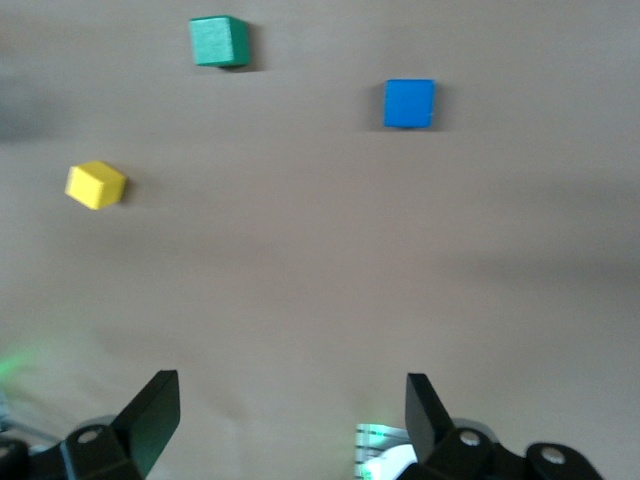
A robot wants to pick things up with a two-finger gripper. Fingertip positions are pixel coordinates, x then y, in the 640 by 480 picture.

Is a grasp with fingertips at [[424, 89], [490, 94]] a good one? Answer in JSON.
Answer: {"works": false, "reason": "finger_hits_object"}

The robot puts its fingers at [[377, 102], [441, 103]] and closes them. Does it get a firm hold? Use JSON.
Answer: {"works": true}

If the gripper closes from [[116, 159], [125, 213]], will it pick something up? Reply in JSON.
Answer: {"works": false, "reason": "slips"}

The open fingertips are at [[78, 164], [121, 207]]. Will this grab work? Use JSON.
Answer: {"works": true}

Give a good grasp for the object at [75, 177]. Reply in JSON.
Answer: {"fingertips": [[100, 157], [108, 211]]}

